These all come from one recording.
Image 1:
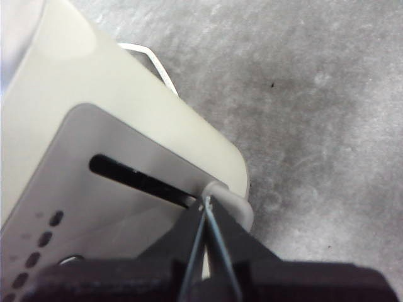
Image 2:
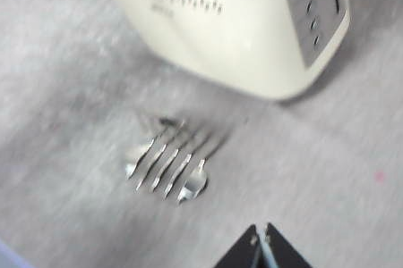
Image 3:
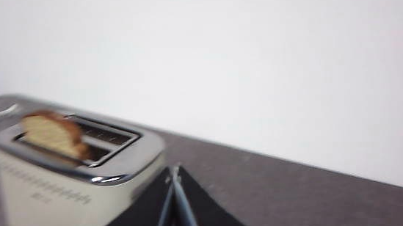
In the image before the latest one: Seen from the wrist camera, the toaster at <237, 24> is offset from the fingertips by 2.0 cm to the left.
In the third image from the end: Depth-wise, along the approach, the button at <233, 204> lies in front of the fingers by 2.1 cm.
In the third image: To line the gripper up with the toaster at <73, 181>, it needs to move 12.8 cm to the left.
